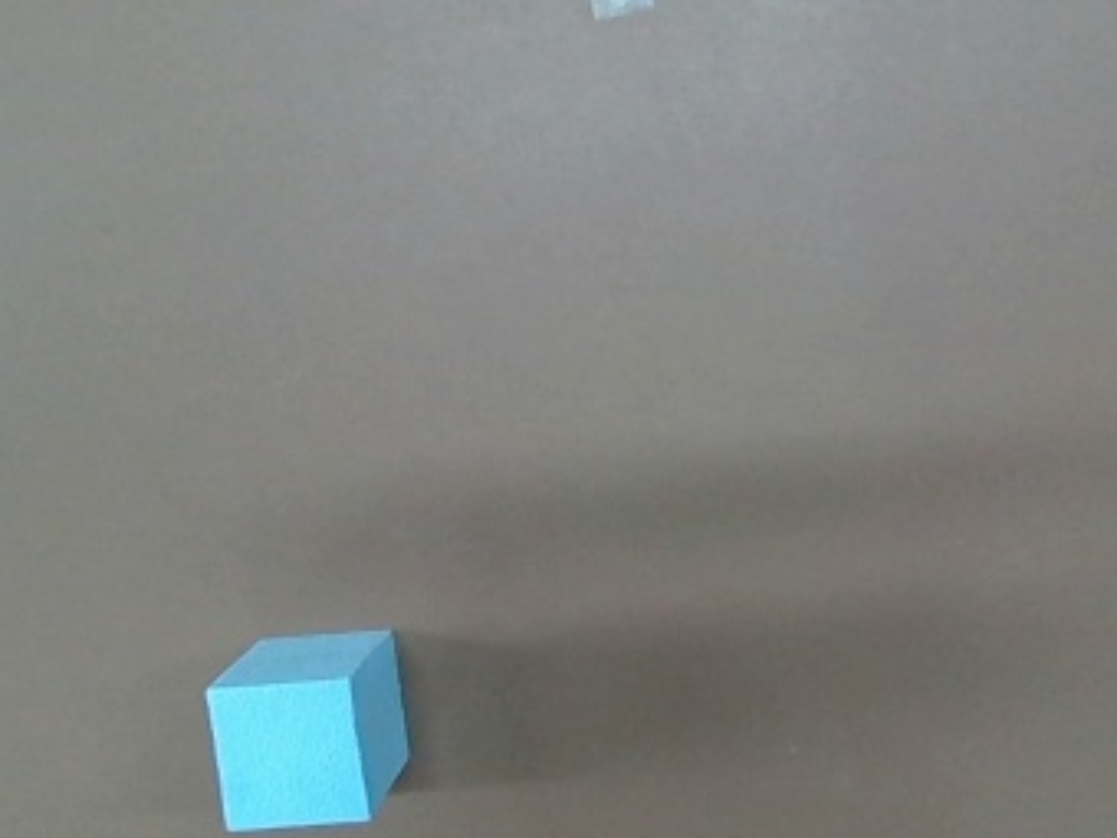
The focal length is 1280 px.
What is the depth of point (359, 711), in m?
0.501
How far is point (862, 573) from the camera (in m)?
0.542
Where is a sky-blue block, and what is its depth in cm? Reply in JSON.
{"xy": [303, 734], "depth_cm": 49.2}
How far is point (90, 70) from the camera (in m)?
0.517
